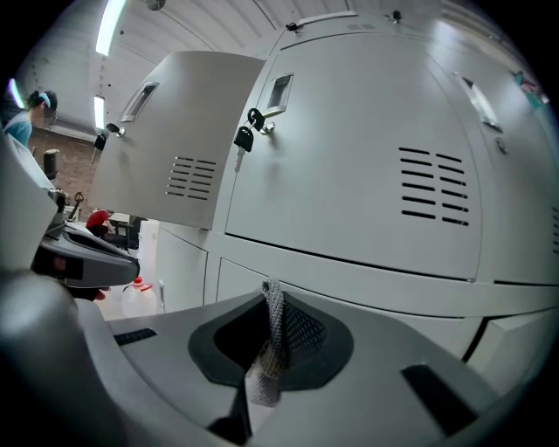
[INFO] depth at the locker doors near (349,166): 0.099 meters
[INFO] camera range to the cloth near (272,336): 0.090 meters
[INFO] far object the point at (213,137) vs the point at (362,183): the point at (213,137)
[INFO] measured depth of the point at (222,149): 0.176 meters
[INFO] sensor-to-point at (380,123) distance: 0.087 meters
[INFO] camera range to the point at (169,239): 0.252 meters
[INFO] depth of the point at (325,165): 0.110 meters
